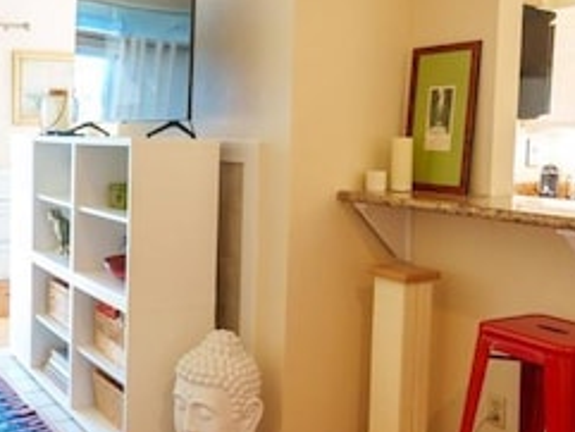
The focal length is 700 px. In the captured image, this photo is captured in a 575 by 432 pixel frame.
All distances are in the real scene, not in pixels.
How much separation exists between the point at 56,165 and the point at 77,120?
25 centimetres

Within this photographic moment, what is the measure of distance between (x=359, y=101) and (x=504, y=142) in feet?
1.64

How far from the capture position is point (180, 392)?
2438 mm

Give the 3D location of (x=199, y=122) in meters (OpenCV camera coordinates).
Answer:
(-0.39, -0.40, 2.94)

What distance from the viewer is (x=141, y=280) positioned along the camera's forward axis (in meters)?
2.51

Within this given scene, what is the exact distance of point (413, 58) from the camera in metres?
2.74

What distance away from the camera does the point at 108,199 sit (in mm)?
2986

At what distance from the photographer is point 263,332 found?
2.65 meters

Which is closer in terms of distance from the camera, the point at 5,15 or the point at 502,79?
the point at 502,79

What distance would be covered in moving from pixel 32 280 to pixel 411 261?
1.79m

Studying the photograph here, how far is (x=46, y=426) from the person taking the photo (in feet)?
9.16

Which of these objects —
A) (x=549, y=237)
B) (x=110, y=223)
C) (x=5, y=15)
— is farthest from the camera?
(x=5, y=15)

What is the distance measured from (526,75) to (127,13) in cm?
157

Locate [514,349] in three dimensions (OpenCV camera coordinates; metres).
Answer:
(0.58, 0.35, 2.07)

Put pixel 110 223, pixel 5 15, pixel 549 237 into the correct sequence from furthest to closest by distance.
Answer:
pixel 5 15 > pixel 110 223 > pixel 549 237

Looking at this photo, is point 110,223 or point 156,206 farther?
point 110,223

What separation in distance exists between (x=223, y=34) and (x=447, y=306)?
132 centimetres

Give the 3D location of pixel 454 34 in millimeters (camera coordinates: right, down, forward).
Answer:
(561, -647, 2623)

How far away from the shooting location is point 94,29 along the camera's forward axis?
3.10 meters

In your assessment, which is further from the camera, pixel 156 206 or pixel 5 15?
pixel 5 15

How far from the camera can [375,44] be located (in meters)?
2.67

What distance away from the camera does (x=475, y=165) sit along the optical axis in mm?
2588

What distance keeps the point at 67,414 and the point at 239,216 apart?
3.81 feet
